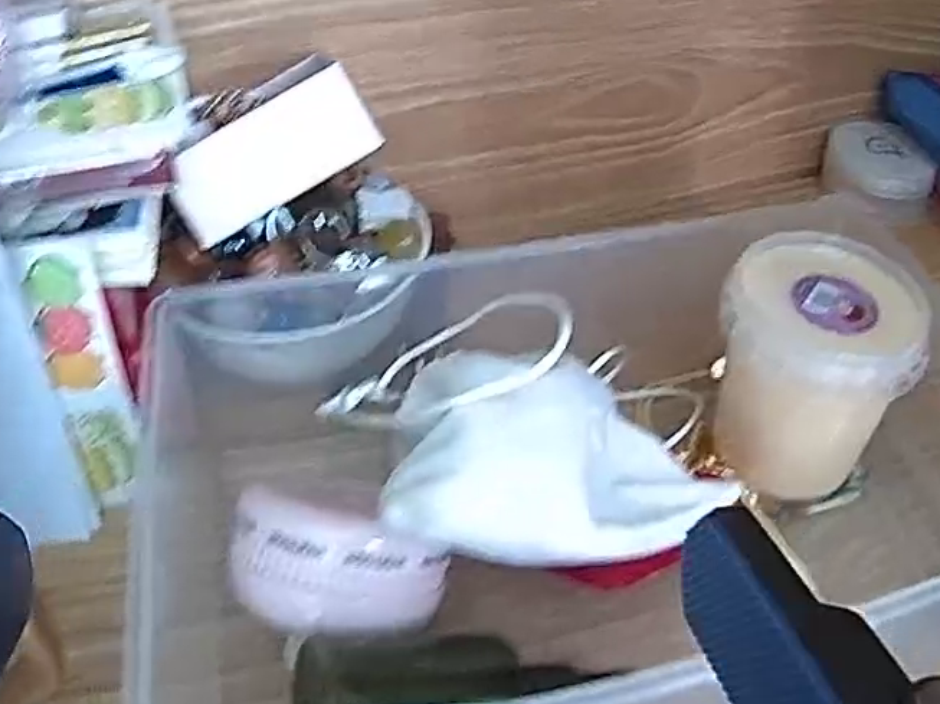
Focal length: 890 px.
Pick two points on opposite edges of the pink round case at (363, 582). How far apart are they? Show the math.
Actual size ≈ 5.8 cm
Opposite edges: (228, 547), (439, 602)
Size in the image = √((439 - 228)² + (602 - 547)²) = 218 px
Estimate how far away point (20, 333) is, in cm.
25.1
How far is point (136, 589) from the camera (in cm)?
19.3
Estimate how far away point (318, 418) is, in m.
0.332
